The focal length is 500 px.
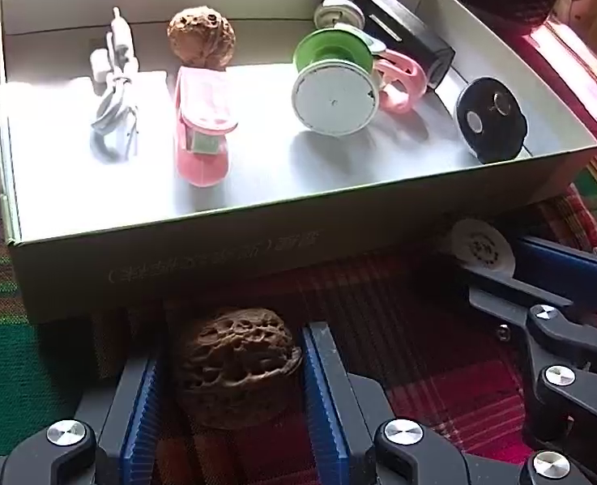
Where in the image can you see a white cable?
(115, 89)

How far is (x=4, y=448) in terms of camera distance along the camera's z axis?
0.324 feet

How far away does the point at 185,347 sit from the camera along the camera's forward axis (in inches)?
4.25

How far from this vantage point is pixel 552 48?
38.4 cm

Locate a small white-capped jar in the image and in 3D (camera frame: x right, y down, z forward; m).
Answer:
[479, 247], at (0.061, 0.002, 0.160)

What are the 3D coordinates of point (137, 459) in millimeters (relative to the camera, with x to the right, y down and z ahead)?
(-27, 39, 78)

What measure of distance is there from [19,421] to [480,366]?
140 mm

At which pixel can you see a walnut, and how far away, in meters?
[202,36], 0.186 meters

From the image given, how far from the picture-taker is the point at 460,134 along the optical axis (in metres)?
0.232

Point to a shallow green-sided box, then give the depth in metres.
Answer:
[200,263], 0.130 metres

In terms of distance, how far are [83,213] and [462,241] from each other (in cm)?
12.1

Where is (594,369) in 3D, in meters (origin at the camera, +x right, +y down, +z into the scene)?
(0.072, 0.031, 0.102)

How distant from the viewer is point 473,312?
140 mm

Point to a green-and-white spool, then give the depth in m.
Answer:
[334, 81], 0.179 m

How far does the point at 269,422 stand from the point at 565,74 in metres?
0.370

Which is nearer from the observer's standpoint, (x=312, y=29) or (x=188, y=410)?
(x=188, y=410)

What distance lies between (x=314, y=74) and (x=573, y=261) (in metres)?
0.114

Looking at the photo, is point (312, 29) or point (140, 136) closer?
point (140, 136)

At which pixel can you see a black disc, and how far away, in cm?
(491, 117), 21.4 cm

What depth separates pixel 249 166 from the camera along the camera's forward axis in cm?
17.6

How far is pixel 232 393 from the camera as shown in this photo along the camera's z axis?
0.347 feet

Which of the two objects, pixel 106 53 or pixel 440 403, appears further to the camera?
pixel 106 53

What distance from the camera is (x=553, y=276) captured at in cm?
15.7
